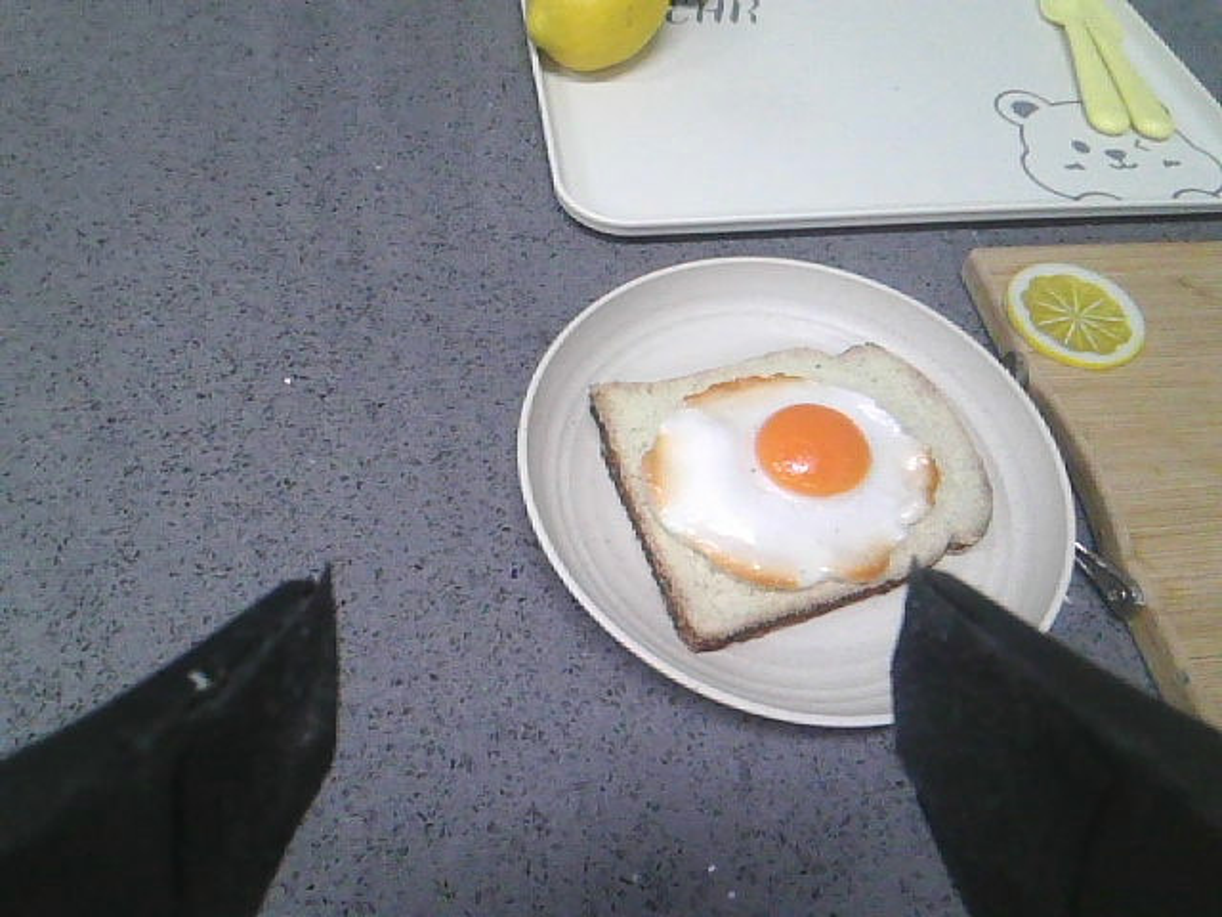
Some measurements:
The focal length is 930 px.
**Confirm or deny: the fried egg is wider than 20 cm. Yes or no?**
No.

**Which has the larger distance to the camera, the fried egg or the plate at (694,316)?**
The plate.

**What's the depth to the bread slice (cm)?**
About 31 cm.

